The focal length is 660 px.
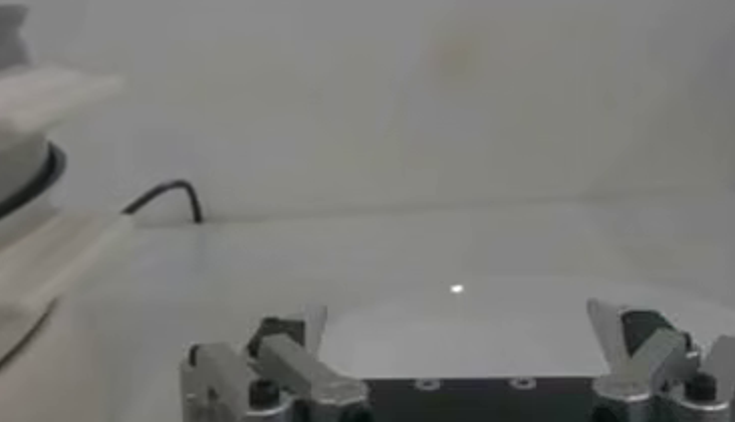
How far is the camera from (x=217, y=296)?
0.503 metres

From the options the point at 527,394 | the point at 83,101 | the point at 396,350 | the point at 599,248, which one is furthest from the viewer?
the point at 599,248

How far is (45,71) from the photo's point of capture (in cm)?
26.6

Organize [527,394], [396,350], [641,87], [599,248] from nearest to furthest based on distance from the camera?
1. [527,394]
2. [396,350]
3. [599,248]
4. [641,87]

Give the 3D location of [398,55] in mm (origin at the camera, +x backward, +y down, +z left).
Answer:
(-581, -138, -28)

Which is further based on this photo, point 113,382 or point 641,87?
point 641,87

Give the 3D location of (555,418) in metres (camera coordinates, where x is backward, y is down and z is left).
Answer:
(-0.148, 0.046, -0.042)

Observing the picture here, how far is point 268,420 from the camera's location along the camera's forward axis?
14.4 centimetres

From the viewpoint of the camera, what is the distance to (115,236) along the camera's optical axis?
11.22 inches

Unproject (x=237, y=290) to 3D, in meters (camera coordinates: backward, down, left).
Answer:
(-0.511, 0.058, 0.095)

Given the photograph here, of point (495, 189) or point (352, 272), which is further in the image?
point (495, 189)

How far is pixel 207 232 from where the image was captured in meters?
0.625

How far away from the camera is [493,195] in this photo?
62.4 centimetres

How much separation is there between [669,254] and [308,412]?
41.9 centimetres

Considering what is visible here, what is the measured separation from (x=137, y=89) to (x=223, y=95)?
0.078 m

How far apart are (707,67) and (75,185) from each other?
0.596 m

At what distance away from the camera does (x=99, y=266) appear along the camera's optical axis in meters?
0.272

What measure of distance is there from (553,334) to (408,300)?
9.1 cm

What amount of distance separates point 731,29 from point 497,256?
299 millimetres

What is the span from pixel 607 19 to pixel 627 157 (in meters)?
0.131

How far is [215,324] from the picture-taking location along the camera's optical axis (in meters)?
0.466

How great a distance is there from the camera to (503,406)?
0.154m

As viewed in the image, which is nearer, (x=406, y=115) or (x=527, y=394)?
(x=527, y=394)
